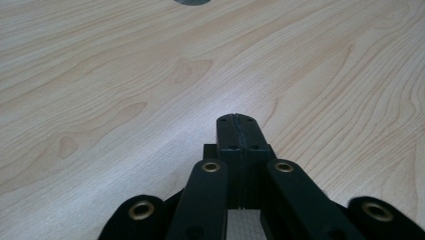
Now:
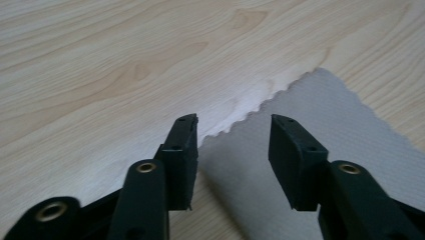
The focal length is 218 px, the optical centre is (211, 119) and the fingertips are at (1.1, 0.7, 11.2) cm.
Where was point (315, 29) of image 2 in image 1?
[263, 77]
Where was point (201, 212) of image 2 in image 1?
out of view
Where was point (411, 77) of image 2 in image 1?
[357, 126]
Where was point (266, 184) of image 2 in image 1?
out of view
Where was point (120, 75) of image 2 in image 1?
[41, 153]
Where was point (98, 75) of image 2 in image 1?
[14, 156]
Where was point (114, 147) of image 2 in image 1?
out of view
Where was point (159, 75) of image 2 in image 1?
[89, 149]
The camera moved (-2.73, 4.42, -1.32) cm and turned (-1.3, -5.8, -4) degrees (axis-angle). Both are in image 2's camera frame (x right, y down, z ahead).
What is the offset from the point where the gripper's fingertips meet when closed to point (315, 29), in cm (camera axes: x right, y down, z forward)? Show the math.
In image 1: (263, 77)
Lens distortion: small
Corrected for the turn = (263, 77) rotated by (1.3, 5.8, 4) degrees = (290, 75)
Parallax in y = 75 - 29 = 46 px
Pixels from centre = 75 - 119 = -44 px
Depth = (focal length * move down - pixels from centre * move ahead) / parallax = (218 * 4.42 - (-44) * (-1.32)) / 46 = (963.56 - 58.08) / 46 = 905.48 / 46 = 19.7 cm
Right of the camera ~ 9.5 cm
Down from the camera ~ -8.3 cm
Offset = (right, down, depth) - fingertips = (9.5, -8.3, 19.7) - (1.1, 0.7, 11.2) = (8.4, -9.0, 8.5) cm
Between the fingers? no
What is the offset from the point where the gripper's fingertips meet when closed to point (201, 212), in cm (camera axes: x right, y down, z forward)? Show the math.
In image 1: out of view, so can't triangulate
Estimated depth ~ 12.2 cm
Right of the camera = (x - centre x) * depth / focal length = (201 - 211) * 12.2 / 218 = -0.6 cm
Down from the camera = (y - centre y) * depth / focal length = (212 - 119) * 12.2 / 218 = 5.2 cm
Offset = (right, down, depth) - fingertips = (-0.6, 5.2, 12.2) - (1.1, 0.7, 11.2) = (-1.7, 4.5, 1.0) cm
Between the fingers? no
